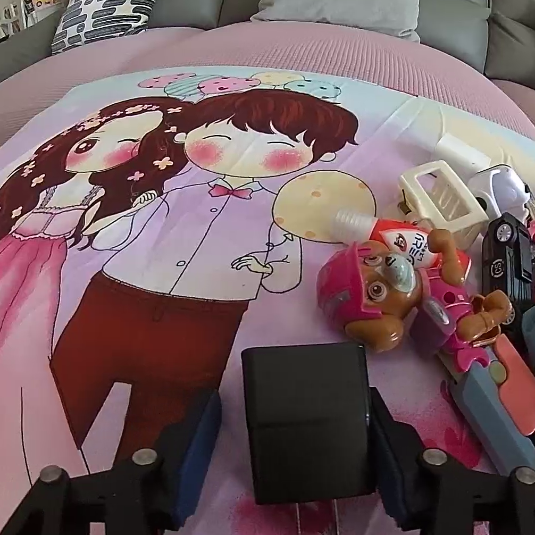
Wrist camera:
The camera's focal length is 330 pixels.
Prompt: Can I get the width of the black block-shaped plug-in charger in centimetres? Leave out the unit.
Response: 3.7

